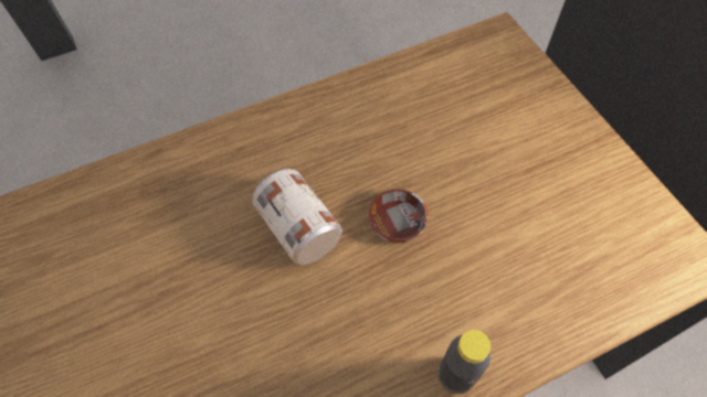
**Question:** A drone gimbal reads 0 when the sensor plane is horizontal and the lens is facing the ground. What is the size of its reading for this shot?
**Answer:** 31°

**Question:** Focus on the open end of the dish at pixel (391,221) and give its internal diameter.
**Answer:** 7.3 cm

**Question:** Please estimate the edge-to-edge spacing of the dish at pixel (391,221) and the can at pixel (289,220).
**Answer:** 4.3 cm

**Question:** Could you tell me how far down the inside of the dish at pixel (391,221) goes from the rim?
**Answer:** 1.8 cm

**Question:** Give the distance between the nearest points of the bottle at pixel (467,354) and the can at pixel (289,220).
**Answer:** 19.6 cm

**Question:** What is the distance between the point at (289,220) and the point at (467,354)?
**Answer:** 27.0 cm

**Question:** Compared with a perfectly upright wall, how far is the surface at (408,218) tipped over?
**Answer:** 90°

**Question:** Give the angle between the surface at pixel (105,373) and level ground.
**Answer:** 0°

